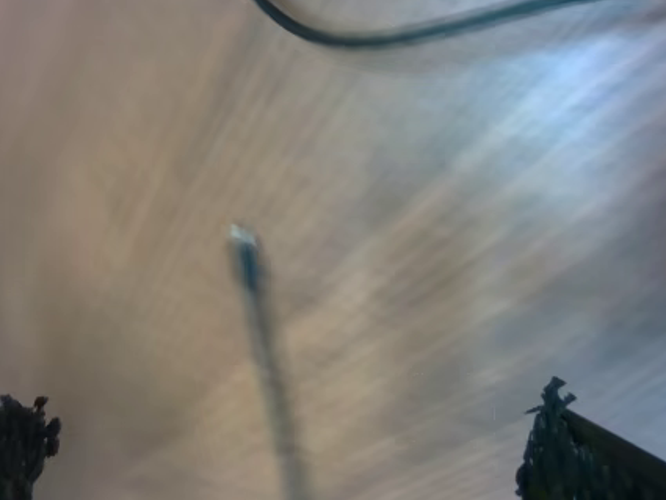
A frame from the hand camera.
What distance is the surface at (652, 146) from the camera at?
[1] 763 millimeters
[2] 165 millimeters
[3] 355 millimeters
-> 2
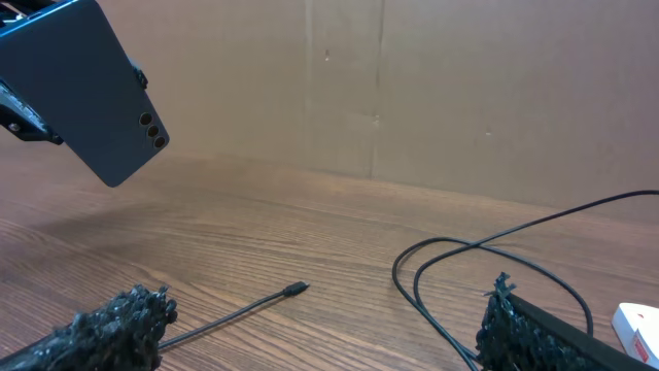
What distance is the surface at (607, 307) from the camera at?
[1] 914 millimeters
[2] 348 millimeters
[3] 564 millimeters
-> 2
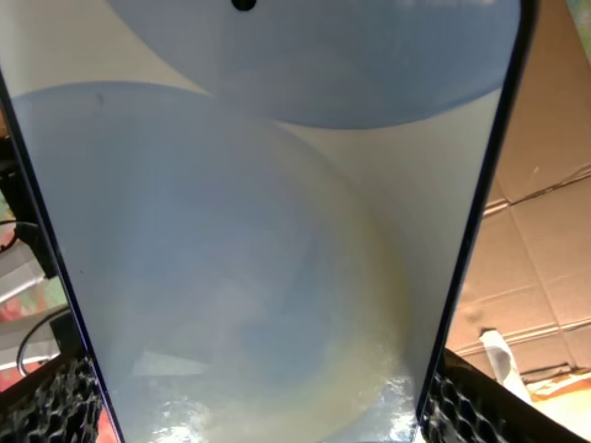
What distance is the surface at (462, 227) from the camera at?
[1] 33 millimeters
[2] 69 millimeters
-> 2
